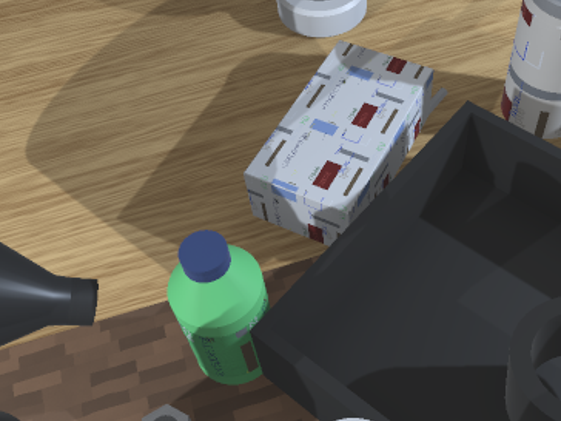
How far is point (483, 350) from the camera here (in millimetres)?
519

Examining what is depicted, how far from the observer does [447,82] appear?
2.252ft

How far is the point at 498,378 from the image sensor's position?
506mm

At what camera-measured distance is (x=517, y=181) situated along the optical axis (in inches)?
22.71

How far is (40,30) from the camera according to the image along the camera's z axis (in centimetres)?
78.9

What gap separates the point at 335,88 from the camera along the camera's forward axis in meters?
0.609

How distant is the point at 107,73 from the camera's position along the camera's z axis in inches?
29.13

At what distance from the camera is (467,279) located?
55.4 cm

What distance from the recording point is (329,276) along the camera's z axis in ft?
1.651
